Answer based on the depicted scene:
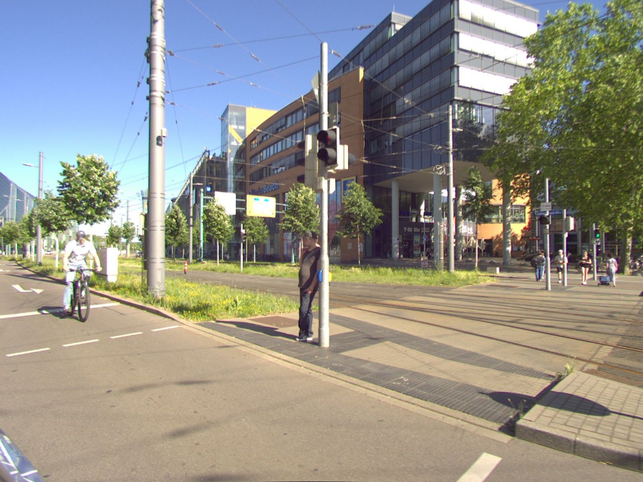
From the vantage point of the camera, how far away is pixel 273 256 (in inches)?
2566

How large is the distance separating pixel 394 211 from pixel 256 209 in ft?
53.1

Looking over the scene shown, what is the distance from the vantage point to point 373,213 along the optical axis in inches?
1529

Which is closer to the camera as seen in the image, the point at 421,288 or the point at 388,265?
the point at 421,288

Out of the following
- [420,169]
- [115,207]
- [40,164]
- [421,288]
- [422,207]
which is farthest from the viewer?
[422,207]

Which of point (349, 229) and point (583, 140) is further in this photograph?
point (349, 229)

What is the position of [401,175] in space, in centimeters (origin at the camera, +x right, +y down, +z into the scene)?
(911, -719, 4569)

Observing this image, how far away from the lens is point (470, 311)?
37.0ft

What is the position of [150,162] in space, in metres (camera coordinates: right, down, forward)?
(-4.83, -2.16, 11.27)

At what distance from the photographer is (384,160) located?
48750 millimetres

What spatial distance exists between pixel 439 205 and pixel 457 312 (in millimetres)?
31325

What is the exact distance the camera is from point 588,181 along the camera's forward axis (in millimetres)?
27159

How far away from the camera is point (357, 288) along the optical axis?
18799mm

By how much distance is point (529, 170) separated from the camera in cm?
3455

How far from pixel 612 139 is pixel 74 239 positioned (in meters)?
31.9

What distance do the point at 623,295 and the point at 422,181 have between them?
1343 inches

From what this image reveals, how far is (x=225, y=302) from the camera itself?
1164cm

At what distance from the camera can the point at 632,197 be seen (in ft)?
99.3

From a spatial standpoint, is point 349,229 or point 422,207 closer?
point 349,229

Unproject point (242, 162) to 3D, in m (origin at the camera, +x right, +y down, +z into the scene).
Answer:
(-15.47, -14.96, 78.63)

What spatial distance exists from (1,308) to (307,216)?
20.3 metres

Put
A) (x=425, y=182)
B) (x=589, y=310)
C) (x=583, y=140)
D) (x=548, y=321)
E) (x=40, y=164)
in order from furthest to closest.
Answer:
(x=425, y=182) > (x=40, y=164) > (x=583, y=140) > (x=589, y=310) > (x=548, y=321)

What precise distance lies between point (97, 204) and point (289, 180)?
42070mm
